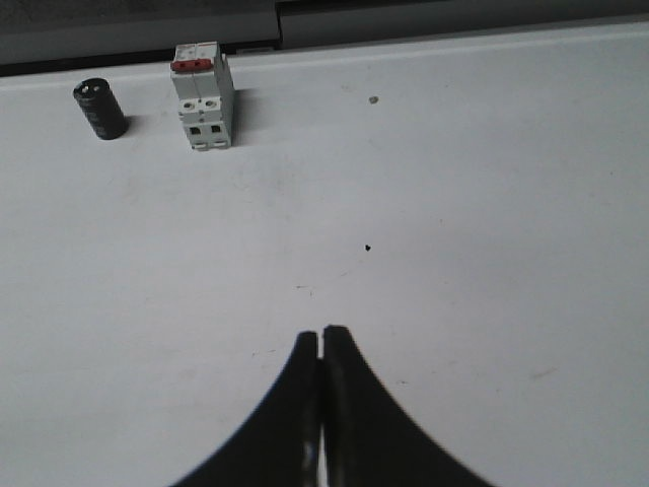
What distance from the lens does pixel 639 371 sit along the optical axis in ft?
0.985

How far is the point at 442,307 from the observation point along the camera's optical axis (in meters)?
0.334

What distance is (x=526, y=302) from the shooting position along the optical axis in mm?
332

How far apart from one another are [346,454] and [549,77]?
48.1 cm

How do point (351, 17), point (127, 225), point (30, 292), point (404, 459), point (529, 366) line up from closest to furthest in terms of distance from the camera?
point (404, 459) < point (529, 366) < point (30, 292) < point (127, 225) < point (351, 17)

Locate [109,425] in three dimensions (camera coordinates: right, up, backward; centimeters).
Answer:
(-12.8, -11.7, -30.3)

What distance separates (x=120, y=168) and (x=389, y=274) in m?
0.252

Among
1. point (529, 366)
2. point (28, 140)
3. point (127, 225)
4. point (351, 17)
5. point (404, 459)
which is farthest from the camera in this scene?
point (351, 17)

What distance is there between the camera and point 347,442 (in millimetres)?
71

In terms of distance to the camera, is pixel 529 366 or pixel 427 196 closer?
pixel 529 366

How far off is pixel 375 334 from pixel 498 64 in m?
0.308

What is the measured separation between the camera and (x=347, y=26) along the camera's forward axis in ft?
1.687

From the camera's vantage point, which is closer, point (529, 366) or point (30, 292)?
point (529, 366)

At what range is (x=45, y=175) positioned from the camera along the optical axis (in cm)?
43.9

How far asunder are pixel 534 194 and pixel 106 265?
32.9cm

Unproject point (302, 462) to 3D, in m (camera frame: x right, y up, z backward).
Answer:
(-0.002, -0.030, -0.065)

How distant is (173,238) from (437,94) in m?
0.270

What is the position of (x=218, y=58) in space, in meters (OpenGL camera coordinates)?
(-0.086, 0.145, -0.419)

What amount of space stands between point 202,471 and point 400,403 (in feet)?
0.827

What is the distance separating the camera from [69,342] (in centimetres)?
33.9

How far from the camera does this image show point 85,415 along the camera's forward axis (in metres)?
0.308

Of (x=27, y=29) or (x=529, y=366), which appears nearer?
(x=529, y=366)

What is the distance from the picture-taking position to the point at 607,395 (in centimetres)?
29.3
